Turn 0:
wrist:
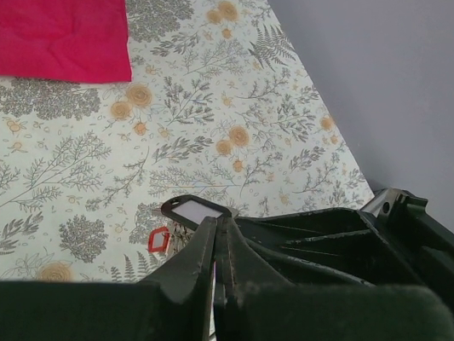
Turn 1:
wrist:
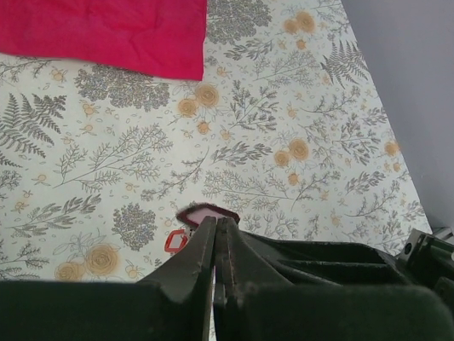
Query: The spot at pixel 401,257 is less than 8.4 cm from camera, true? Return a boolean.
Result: false
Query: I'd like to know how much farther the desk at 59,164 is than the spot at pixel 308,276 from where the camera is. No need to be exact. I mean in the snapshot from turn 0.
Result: 30 cm
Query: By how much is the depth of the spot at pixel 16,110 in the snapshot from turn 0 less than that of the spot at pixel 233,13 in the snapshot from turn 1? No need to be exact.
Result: 16 cm
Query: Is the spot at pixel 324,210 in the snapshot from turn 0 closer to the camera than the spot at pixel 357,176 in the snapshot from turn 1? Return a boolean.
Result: true
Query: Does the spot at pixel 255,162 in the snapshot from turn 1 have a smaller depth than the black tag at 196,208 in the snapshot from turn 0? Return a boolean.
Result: false
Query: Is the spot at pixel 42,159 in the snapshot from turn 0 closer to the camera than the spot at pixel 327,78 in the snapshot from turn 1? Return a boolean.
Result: true
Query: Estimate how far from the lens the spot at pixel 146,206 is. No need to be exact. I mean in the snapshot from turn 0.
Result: 48 cm
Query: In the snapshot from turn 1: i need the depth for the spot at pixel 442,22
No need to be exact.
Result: 60 cm
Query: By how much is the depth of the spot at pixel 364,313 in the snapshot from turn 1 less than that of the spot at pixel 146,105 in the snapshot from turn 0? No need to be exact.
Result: 49 cm
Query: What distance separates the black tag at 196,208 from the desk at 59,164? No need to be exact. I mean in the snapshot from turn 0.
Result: 32 cm
